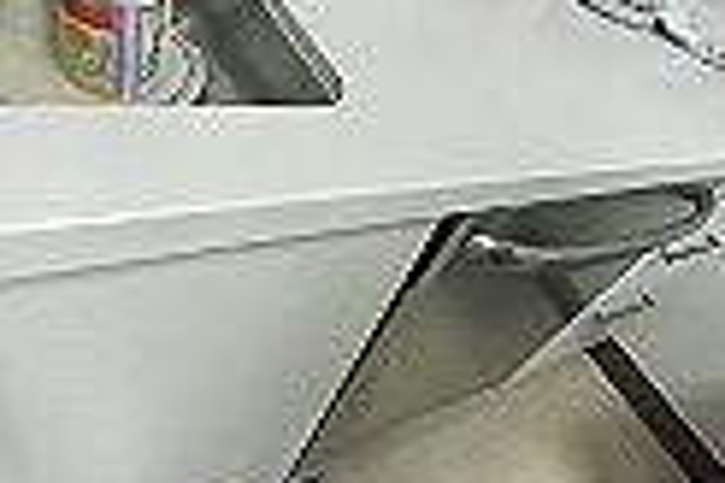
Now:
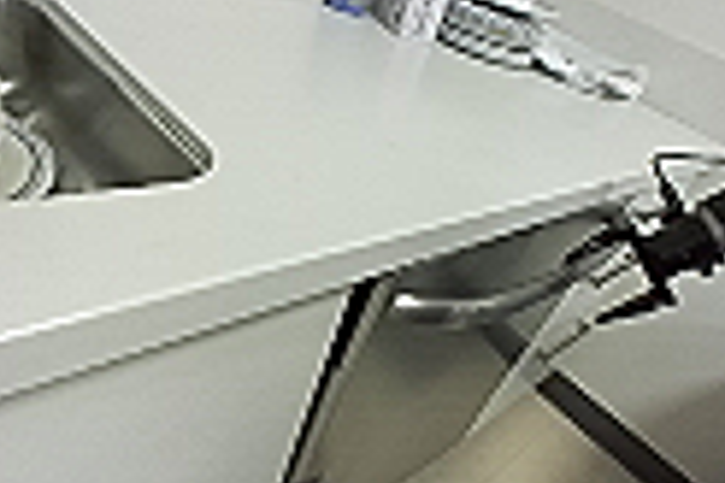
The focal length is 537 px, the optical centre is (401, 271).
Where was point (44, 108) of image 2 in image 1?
[195, 15]
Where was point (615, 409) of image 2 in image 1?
[662, 386]
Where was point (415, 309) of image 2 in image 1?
[490, 248]
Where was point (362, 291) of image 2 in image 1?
[445, 226]
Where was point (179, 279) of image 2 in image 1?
[313, 189]
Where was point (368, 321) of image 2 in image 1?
[447, 252]
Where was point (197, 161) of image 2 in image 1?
[330, 91]
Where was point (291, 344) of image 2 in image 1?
[381, 259]
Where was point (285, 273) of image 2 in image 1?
[392, 199]
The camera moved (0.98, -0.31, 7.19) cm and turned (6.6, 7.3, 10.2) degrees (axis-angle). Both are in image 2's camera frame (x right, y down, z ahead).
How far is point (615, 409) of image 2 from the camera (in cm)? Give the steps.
Same point in image 1: (662, 386)
Lens distortion: small
Corrected for the turn = (662, 386) rotated by (-6.6, -7.3, -10.2) degrees = (608, 403)
Disparity in x = 608 - 615 = -7 px, too small to triangulate
Depth: about 154.1 cm
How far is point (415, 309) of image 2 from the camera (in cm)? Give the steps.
Same point in image 1: (490, 248)
Lens distortion: small
Corrected for the turn = (490, 248) rotated by (-6.6, -7.3, -10.2) degrees = (421, 300)
Disparity in y = 300 - 309 = -9 px, too small to triangulate
Depth: about 51.4 cm
